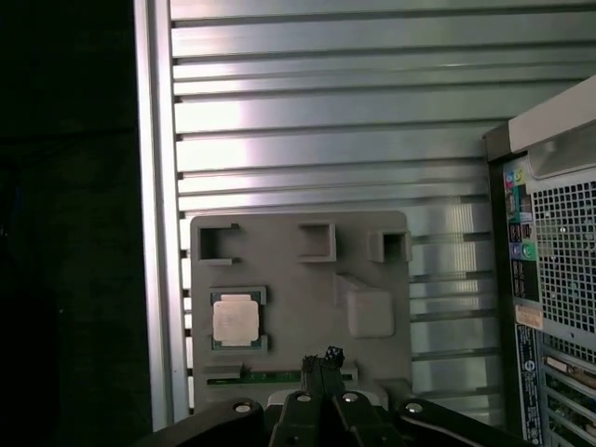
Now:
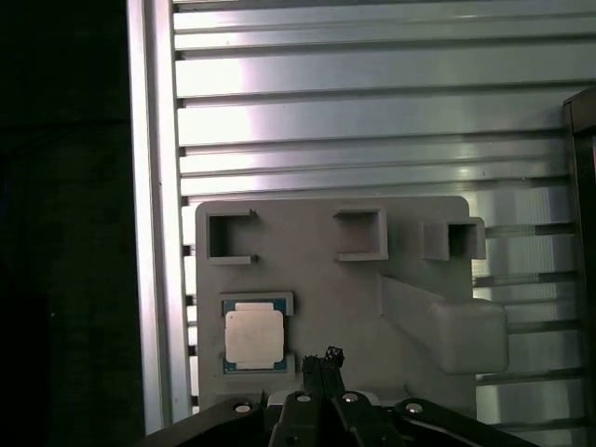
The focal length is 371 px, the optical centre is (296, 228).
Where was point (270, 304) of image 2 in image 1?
[248, 296]
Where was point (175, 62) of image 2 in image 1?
[174, 105]
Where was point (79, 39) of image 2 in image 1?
[86, 54]
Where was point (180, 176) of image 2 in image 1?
[178, 195]
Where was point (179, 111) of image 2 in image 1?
[177, 143]
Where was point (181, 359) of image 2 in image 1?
[179, 340]
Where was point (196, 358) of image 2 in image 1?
[190, 338]
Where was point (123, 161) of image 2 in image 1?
[126, 168]
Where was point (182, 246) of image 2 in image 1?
[180, 250]
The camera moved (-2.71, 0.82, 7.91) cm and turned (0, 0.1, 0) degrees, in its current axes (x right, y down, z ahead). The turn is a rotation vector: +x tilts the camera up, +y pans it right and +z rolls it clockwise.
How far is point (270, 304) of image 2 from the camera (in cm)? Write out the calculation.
Match in image 1: (248, 296)
Lens distortion: small
Corrected for the turn = (248, 296) rotated by (0, -0.1, 0) degrees = (247, 296)
Parallax in x = 247 − 270 = -23 px
Pixels from centre = 247 − 296 = -49 px
Depth = (focal length × move right − pixels from centre × move ahead) / parallax = (371 × (-2.71) − (-49) × 7.91) / (-23) = (-1005.41 − (-387.59)) / (-23) = -617.82 / (-23) = 26.9 cm
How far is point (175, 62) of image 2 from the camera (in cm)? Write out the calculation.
Match in image 1: (174, 105)
Lens distortion: small
Corrected for the turn = (174, 105) rotated by (0, -0.1, 0) degrees = (173, 105)
Parallax in y = 105 − 62 = 43 px
Pixels from centre = 105 − 228 = -123 px
Depth = (focal length × move down − pixels from centre × move ahead) / parallax = (371 × 0.82 − (-123) × 7.91) / 43 = (304.22 − (-972.93)) / 43 = 1277.15 / 43 = 29.7 cm
